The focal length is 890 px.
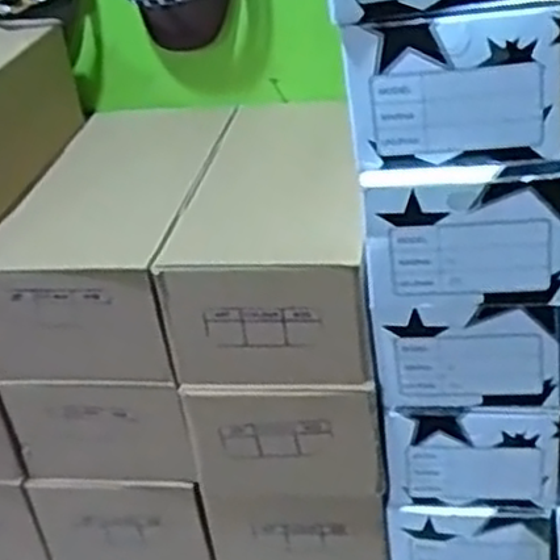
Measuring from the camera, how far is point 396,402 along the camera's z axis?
62.3cm

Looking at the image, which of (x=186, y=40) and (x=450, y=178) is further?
(x=186, y=40)

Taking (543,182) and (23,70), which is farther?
(23,70)

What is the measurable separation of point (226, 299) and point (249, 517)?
0.671 ft

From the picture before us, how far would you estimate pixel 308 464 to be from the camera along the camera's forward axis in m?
0.657

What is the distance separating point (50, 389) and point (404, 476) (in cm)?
26.6

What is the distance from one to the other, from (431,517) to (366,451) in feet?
0.258

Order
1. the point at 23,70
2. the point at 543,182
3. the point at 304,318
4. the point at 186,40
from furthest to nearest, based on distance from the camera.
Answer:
the point at 186,40 > the point at 23,70 > the point at 304,318 > the point at 543,182

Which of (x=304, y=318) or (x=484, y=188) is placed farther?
(x=304, y=318)

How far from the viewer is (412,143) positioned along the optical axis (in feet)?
1.681

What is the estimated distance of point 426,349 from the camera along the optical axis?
595mm

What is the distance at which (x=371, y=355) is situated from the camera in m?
0.602

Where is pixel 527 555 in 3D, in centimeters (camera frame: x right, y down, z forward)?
(18.6, 20.5, 68.2)

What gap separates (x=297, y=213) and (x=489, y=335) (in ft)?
0.554

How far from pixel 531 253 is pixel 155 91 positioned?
1.529 feet

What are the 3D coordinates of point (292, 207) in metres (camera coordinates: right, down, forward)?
(0.010, -0.055, 0.663)

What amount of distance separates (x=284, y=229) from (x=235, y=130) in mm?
160

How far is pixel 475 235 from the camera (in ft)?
1.729

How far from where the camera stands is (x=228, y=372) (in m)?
0.623

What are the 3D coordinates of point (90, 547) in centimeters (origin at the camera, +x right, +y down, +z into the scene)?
(-15.6, 21.9, 75.8)

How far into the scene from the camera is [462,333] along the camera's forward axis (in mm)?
583

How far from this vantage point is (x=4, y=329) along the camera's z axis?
2.107 feet

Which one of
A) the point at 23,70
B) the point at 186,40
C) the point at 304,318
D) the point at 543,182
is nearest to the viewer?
the point at 543,182
